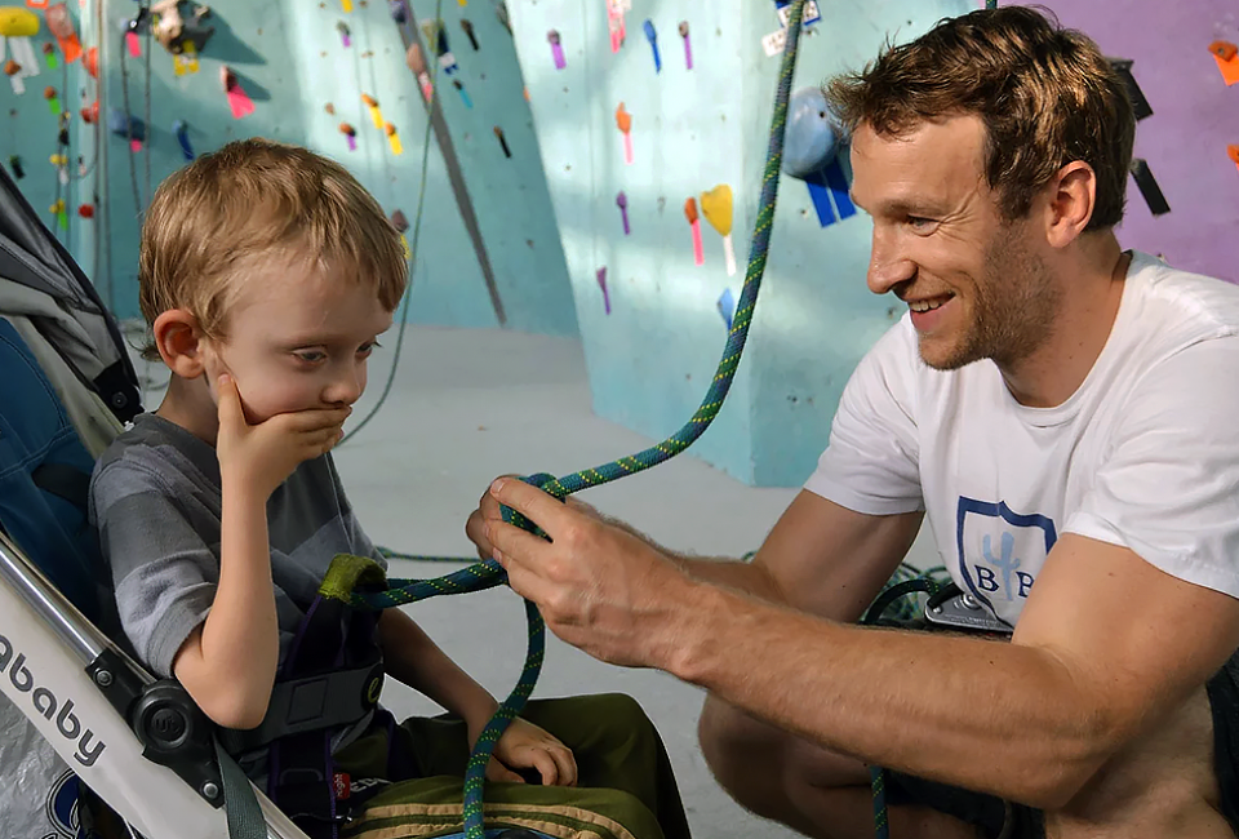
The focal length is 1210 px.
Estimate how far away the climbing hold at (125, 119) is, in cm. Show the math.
Endpoints: (109, 117), (145, 136)
Physical span ≈ 19.8 cm
Span in pixels = √((145 − 109)² + (136 − 117)²) = 41 px
Depth = focal length × physical span / span in pixels = 1210 × 19.8 / 41 = 584.3 cm
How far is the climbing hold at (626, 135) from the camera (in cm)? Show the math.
Endpoints: (619, 102), (633, 162)
Physical span ≈ 18.0 cm
Span in pixels = √((633 − 619)² + (162 − 102)²) = 62 px
Depth = focal length × physical span / span in pixels = 1210 × 18.0 / 62 = 351.3 cm
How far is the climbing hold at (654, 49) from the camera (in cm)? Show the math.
Endpoints: (645, 19), (661, 71)
Physical span ≈ 14.6 cm
Span in pixels = √((661 − 645)² + (71 − 19)²) = 54 px
Depth = focal length × physical span / span in pixels = 1210 × 14.6 / 54 = 327.1 cm
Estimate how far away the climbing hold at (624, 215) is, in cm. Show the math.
Endpoints: (620, 191), (625, 235)
Physical span ≈ 13.5 cm
Span in pixels = √((625 − 620)² + (235 − 191)²) = 44 px
Depth = focal length × physical span / span in pixels = 1210 × 13.5 / 44 = 371.2 cm
